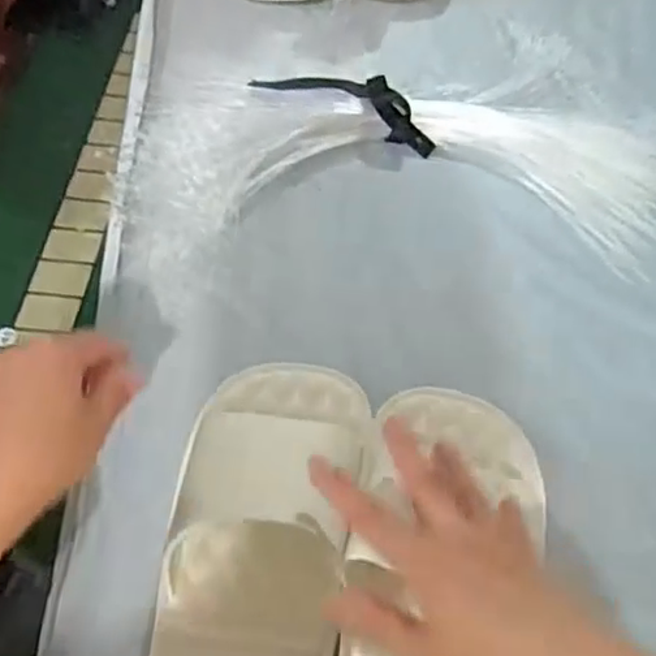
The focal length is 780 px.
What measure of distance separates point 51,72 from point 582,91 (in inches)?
18.97

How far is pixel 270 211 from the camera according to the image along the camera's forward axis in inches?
23.30

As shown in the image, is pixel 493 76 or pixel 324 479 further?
pixel 493 76

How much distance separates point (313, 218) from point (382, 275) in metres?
0.072

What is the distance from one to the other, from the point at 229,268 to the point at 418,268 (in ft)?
0.462

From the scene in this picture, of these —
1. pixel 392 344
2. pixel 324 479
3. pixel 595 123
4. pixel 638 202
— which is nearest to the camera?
pixel 324 479

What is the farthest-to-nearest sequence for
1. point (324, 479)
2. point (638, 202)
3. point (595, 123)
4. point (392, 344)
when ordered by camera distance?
point (595, 123)
point (638, 202)
point (392, 344)
point (324, 479)

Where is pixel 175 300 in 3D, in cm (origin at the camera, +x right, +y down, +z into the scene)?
(-10.8, -2.0, 55.0)

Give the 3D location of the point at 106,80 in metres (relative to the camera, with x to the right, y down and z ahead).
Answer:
(-0.197, -0.220, 0.685)

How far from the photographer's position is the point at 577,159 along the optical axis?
0.663m

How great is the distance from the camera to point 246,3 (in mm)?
750

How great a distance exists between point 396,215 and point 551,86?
0.746 feet

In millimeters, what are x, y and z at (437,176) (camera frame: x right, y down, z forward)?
(92, -126, 645)

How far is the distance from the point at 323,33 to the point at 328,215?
0.236 meters

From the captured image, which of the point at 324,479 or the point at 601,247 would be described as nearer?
the point at 324,479

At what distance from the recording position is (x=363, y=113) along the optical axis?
63.8cm

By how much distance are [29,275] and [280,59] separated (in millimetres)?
307

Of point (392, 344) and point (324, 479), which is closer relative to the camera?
point (324, 479)

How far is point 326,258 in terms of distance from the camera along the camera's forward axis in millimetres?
578

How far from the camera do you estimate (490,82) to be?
0.708 m

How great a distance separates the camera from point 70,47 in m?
0.685

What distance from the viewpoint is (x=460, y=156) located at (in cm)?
65.5

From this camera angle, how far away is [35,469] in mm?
327
